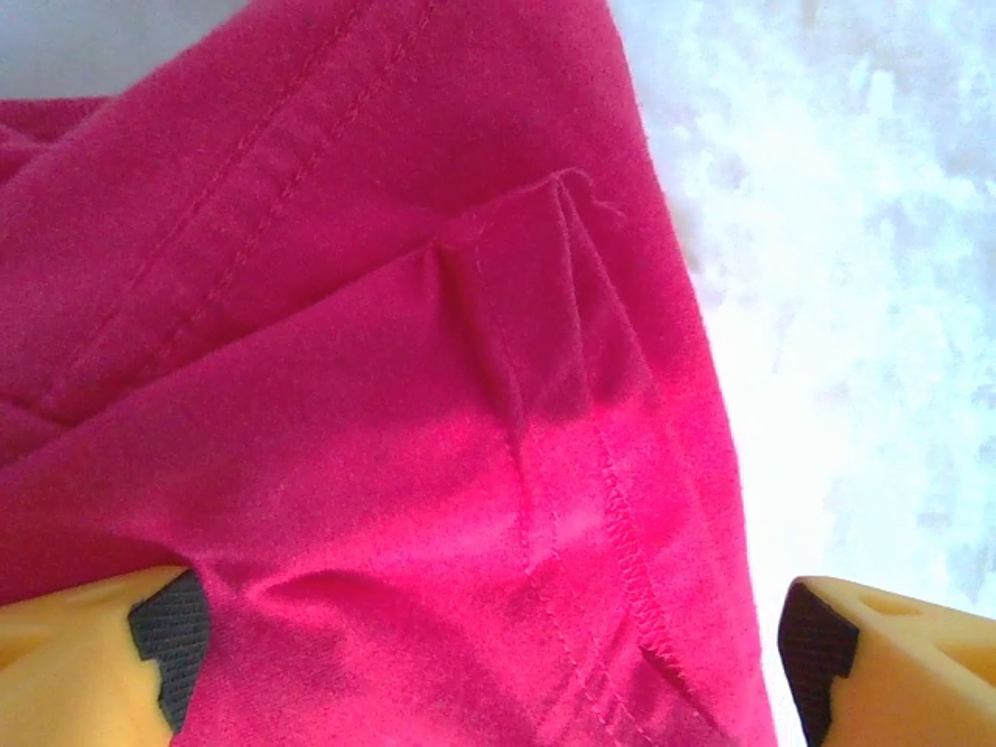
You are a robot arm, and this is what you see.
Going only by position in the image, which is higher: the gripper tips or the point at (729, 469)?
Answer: the point at (729, 469)
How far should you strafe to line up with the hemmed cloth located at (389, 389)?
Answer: 0.7 in to the left
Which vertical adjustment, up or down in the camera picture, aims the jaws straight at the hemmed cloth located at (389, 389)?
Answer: up
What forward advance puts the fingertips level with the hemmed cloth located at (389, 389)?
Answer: 1.1 in
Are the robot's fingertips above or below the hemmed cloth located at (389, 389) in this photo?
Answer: below
